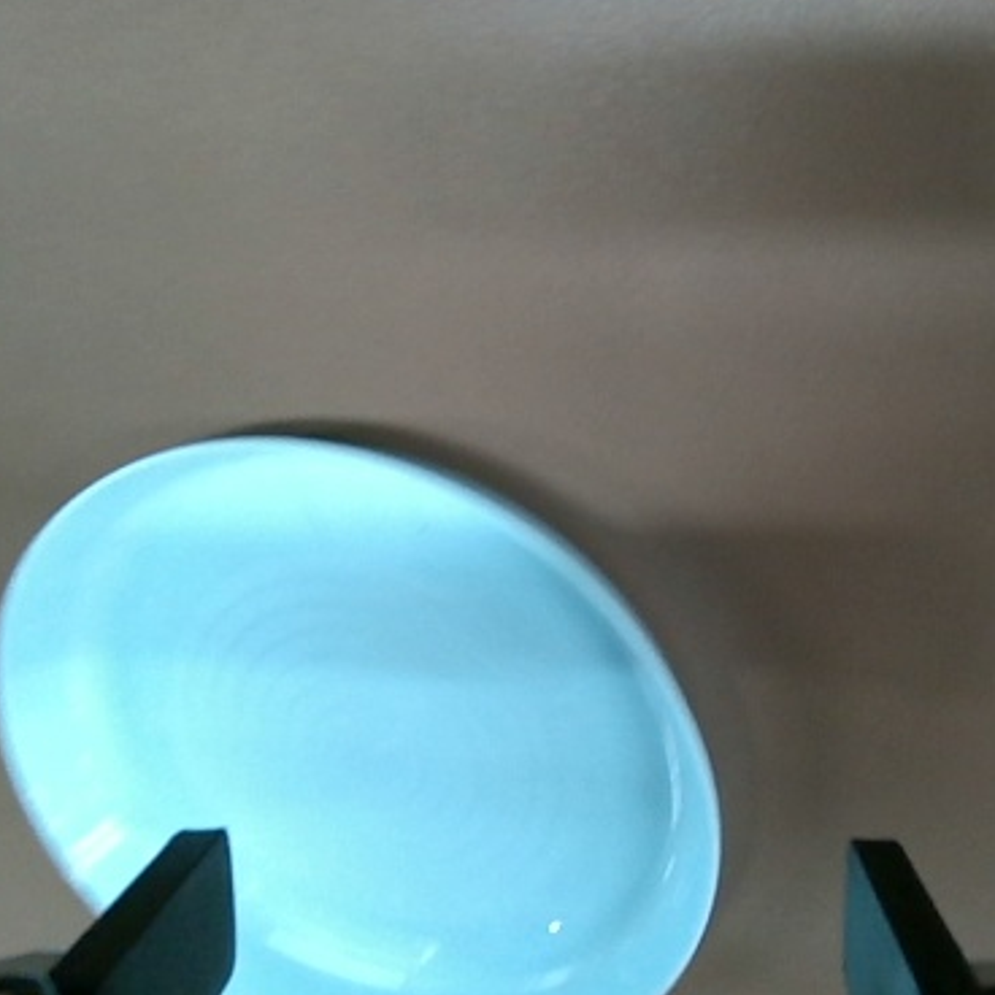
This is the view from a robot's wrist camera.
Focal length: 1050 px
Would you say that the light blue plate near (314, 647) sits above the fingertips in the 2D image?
Yes.
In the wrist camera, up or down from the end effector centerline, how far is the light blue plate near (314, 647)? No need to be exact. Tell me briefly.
A correction of 9 mm up.
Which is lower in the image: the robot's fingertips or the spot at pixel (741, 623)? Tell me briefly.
In the image, the robot's fingertips appear lower than the spot at pixel (741, 623).
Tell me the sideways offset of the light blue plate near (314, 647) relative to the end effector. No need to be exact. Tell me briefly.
62 mm left, more or less.
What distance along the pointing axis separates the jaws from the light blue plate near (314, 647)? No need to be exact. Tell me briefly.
About 93 mm, forward only.
